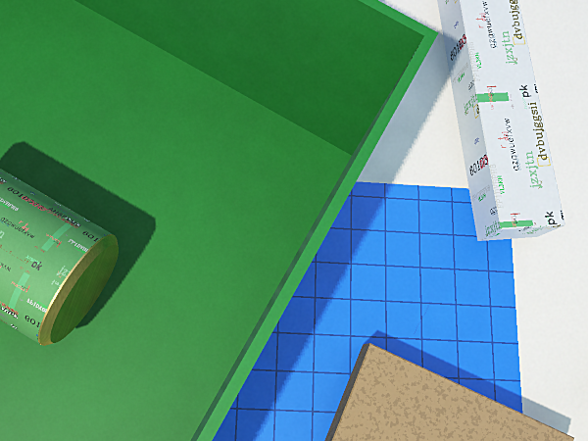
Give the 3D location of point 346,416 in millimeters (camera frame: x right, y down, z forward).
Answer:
(31, 118, 385)

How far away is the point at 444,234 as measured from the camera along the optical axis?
1.453ft

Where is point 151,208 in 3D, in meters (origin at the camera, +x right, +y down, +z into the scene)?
(-0.096, -0.008, 0.423)

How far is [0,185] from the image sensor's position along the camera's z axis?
1.156ft

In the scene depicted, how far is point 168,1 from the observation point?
38.0cm

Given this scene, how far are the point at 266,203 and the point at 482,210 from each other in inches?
5.78

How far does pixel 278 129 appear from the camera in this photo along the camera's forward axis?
44.5cm

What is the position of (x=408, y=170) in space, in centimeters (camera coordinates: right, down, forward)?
(8.1, -3.6, 45.2)

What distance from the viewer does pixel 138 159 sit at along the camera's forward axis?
429 mm

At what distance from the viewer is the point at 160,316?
1.337ft

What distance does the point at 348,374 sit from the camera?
414mm

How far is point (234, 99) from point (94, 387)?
8.43 inches

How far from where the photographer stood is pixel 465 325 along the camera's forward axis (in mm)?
430

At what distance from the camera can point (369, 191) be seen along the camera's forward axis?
1.457 feet
